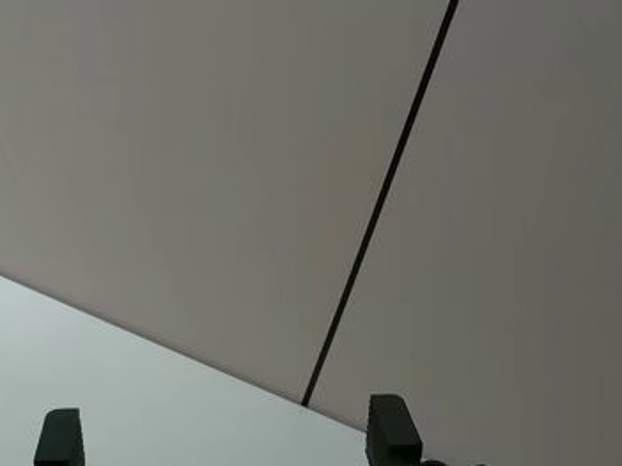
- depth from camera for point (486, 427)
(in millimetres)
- 524mm
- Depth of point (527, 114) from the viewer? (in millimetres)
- 439mm
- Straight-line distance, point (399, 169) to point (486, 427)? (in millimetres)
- 202mm
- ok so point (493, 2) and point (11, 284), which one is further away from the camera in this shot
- point (11, 284)
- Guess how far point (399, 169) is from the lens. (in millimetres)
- 467mm
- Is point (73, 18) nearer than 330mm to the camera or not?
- no
